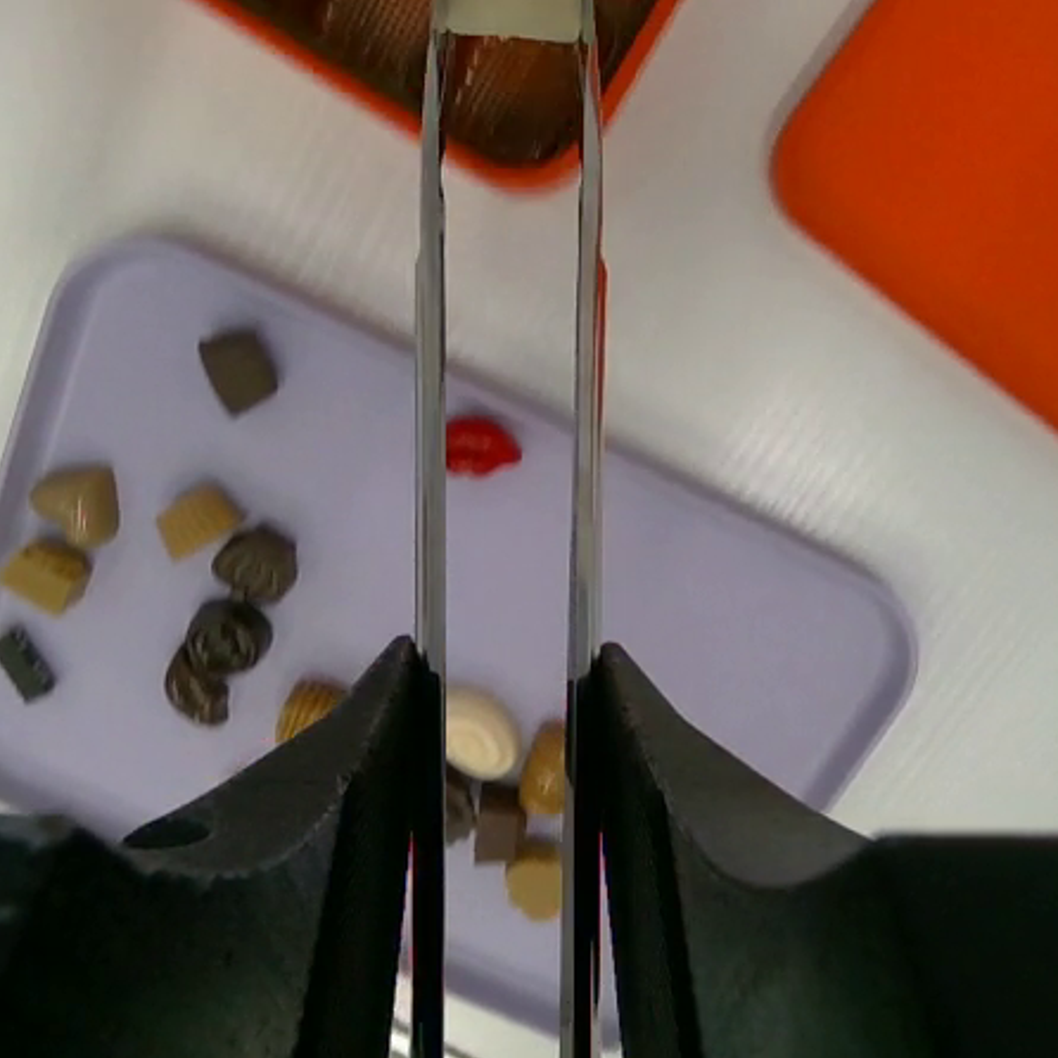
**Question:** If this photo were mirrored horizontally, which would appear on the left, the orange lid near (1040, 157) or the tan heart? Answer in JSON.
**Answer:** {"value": "the orange lid"}

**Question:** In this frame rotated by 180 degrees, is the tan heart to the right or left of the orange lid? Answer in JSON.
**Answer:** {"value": "right"}

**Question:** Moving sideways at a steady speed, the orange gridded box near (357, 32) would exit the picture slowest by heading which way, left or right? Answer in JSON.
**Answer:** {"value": "right"}

